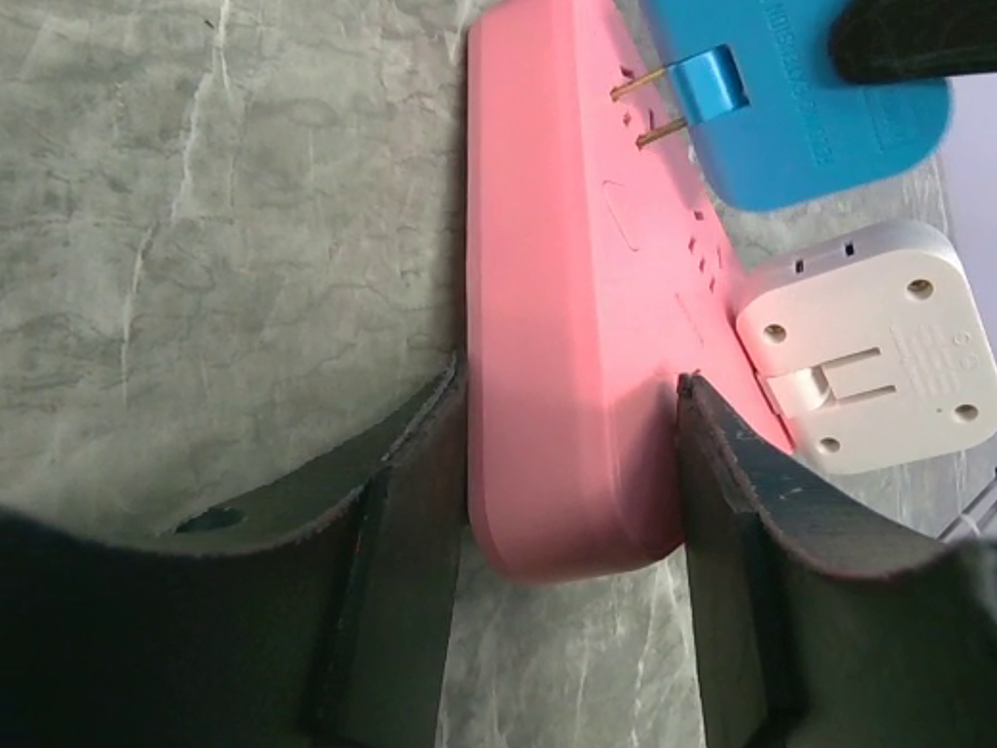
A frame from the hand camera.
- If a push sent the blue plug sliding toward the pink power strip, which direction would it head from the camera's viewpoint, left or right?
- Left
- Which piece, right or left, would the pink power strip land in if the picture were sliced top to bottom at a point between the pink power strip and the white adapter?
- Left
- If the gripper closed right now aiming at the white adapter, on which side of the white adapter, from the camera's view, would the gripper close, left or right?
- Left
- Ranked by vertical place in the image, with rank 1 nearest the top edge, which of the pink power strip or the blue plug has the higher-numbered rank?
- The pink power strip
